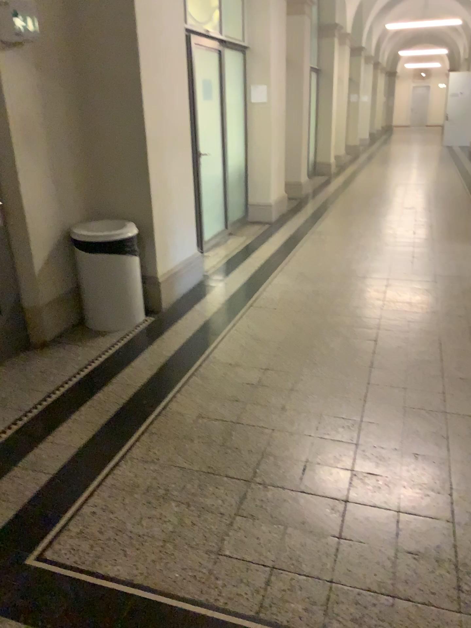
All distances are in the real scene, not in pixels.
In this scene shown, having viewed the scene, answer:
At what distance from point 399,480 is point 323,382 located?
869 millimetres

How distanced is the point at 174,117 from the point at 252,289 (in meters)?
1.54

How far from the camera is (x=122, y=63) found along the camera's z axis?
3.58m

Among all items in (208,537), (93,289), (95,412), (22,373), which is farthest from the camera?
(93,289)

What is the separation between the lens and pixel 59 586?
68.7 inches

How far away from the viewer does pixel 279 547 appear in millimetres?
1886

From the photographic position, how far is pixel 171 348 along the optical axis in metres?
3.47

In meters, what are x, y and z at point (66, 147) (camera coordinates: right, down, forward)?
(-1.17, -1.11, 3.63)

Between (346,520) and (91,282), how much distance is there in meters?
2.43

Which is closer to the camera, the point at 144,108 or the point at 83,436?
the point at 83,436

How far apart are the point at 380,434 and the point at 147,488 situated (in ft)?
3.70

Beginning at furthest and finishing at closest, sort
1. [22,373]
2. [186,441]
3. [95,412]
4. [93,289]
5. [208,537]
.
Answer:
[93,289], [22,373], [95,412], [186,441], [208,537]

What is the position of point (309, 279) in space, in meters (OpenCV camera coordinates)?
(0.68, -0.25, 4.72)

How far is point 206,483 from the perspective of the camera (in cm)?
222

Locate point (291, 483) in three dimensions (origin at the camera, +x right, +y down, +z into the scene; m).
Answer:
(0.24, 0.75, 2.20)

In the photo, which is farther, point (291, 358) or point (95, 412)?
point (291, 358)

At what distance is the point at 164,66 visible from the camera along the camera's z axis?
389cm

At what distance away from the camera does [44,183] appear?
3453 mm

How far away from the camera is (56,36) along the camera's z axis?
338 cm

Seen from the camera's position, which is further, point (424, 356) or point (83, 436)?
point (424, 356)

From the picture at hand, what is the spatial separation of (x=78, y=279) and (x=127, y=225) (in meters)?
0.53

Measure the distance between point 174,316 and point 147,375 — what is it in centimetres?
94

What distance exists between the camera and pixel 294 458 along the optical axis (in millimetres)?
2361
